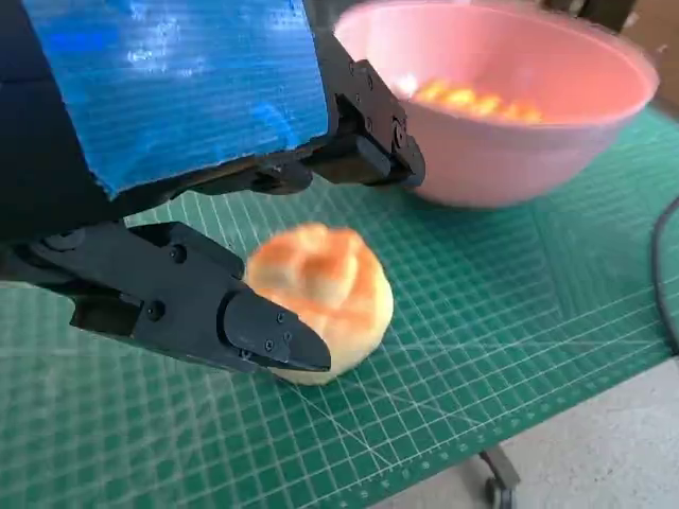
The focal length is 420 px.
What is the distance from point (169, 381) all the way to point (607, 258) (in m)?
0.278

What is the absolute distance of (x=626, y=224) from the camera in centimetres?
30.2

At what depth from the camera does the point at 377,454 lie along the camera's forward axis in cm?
17.9

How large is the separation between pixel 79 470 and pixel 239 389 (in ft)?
0.224

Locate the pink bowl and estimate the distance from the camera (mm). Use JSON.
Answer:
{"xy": [509, 159], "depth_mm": 220}

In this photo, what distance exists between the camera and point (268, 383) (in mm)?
196

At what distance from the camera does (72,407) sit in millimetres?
180

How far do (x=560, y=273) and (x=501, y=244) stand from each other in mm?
40

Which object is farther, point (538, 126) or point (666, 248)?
point (666, 248)

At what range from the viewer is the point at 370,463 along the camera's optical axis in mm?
176

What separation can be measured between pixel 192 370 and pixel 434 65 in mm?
287

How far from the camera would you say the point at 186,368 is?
19.8 centimetres

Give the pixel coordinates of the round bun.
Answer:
(325, 292)

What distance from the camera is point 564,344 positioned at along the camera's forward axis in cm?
22.6

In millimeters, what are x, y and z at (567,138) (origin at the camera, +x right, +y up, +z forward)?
(115, 60, 207)

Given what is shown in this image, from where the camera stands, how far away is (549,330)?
232 millimetres

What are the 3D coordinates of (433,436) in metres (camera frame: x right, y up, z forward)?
(0.043, -0.081, 0.187)

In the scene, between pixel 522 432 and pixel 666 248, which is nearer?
pixel 522 432
